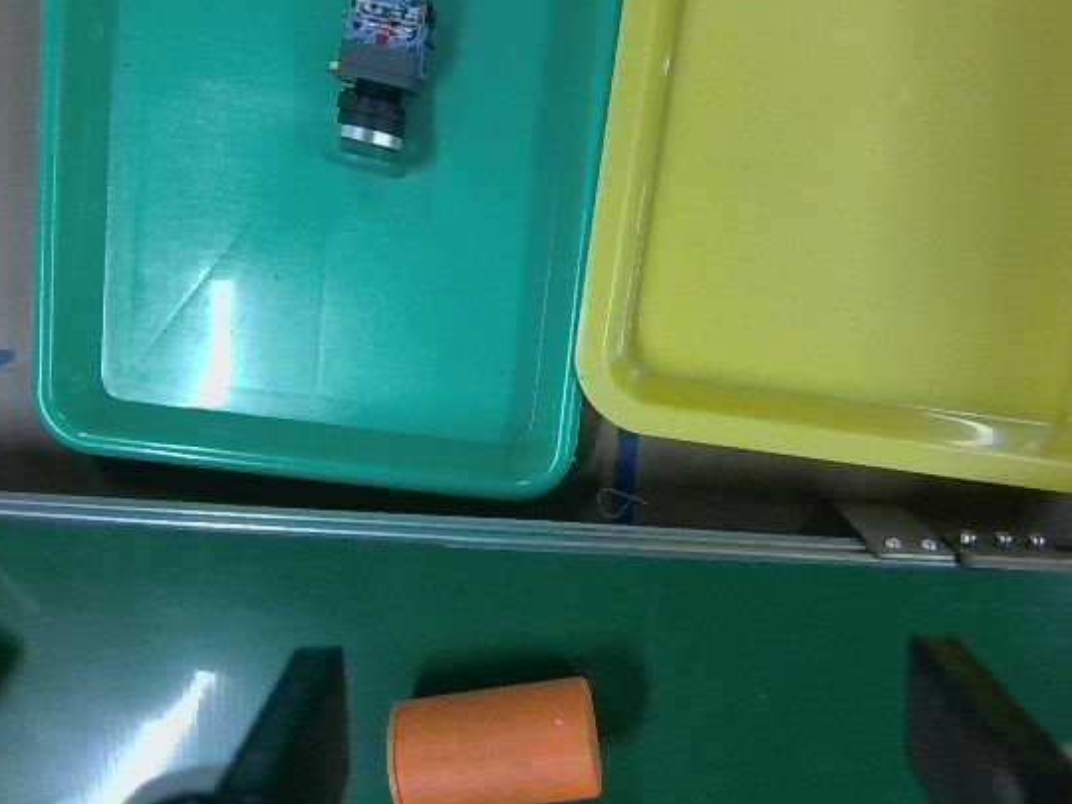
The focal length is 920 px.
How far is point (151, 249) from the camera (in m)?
0.435
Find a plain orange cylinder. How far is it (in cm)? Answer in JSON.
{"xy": [497, 739], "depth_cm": 36.6}
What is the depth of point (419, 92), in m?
0.410
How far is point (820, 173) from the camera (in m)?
0.422
